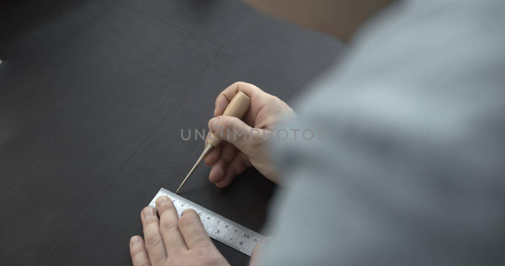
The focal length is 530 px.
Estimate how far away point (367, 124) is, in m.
0.214
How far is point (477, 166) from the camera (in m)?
0.211
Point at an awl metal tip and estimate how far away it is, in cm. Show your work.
Pixel: (196, 164)
Endpoints: (175, 193), (210, 144)
Size in pixels = sqrt((210 - 175)**2 + (193 - 144)**2) = 60 px
True size ~ 6.1 cm
Depth = focal length * true size / size in pixels = 530 * 6.1 / 60 = 53.9 cm
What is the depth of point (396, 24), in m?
0.222
